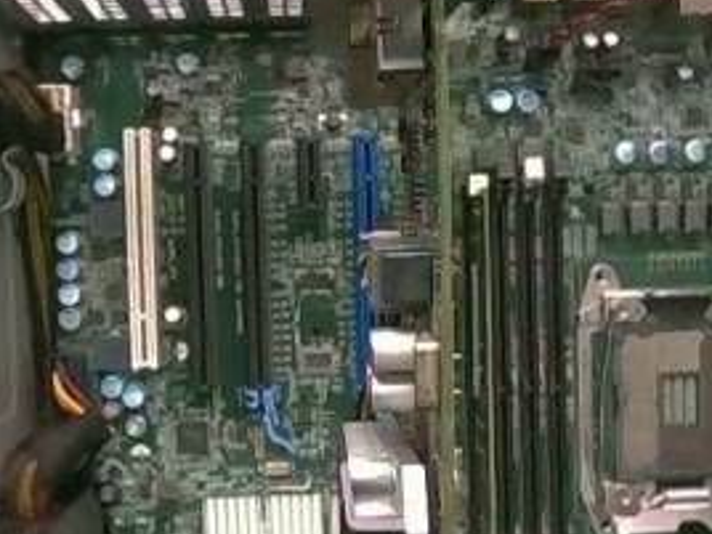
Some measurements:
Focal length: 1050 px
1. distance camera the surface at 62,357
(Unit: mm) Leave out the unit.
363
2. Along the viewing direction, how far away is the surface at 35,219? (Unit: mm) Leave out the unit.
363
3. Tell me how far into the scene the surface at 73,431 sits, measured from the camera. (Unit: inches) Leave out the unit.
12.7
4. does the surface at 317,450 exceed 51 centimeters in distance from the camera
No.
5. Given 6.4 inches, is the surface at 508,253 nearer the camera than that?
No.
